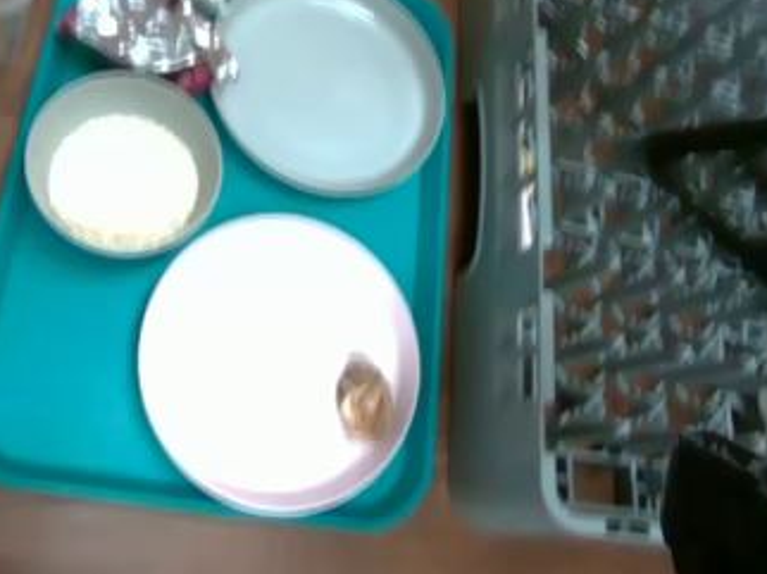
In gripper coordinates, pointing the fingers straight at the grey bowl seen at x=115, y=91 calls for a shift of 4.8 in left and 3.8 in down.
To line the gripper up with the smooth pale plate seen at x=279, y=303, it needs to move 0.5 in left.
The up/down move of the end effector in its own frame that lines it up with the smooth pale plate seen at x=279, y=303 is 9.0 in down.
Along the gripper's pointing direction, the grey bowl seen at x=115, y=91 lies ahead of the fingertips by 16.2 in.
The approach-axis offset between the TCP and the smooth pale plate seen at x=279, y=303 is 14.3 in.
